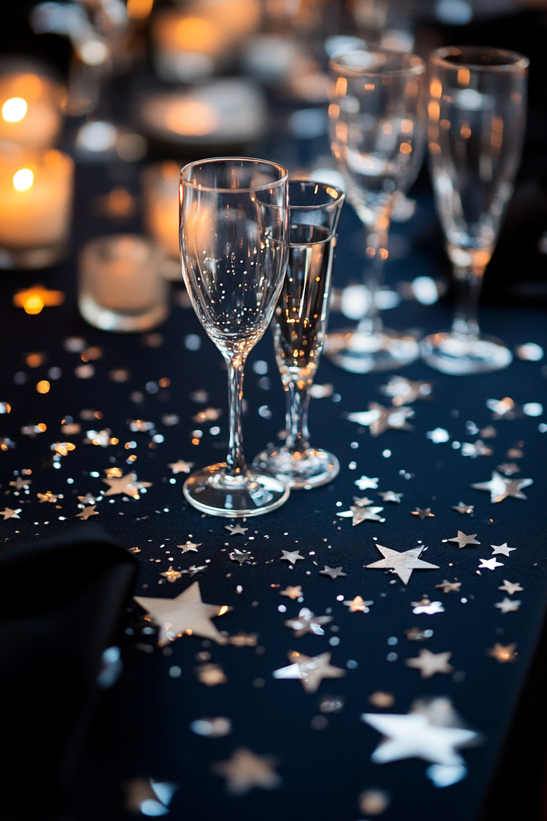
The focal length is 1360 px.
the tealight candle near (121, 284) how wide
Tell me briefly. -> roughly 0.060 m
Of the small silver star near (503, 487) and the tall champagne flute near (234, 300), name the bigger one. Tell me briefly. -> The tall champagne flute, at its longest.
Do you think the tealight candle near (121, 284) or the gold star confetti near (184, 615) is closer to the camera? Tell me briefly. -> The gold star confetti is closer.
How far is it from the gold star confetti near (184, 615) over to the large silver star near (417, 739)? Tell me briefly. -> Approximately 0.131 m.
